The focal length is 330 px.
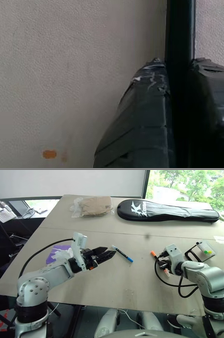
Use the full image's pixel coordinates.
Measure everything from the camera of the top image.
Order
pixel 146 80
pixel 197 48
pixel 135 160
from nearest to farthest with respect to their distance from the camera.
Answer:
pixel 135 160
pixel 146 80
pixel 197 48

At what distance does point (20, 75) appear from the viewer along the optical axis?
0.381ft

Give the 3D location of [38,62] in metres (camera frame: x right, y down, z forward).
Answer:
(-0.025, -0.008, 0.115)

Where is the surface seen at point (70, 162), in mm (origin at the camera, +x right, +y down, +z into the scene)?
(-13, 24, 110)

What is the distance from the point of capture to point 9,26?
11.9cm

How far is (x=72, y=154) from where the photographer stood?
0.110 m

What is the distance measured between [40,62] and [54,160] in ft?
0.106

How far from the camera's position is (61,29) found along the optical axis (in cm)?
11.5

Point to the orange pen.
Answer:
(182, 2)

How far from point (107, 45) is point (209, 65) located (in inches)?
1.50

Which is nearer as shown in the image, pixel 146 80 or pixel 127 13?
pixel 146 80

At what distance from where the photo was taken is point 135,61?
110mm

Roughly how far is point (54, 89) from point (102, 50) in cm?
2.1

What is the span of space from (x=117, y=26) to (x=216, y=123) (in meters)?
0.058

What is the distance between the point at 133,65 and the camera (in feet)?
0.361

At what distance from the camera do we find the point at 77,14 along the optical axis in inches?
4.52

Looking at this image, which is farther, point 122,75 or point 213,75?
point 122,75

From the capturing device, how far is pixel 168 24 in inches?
3.78
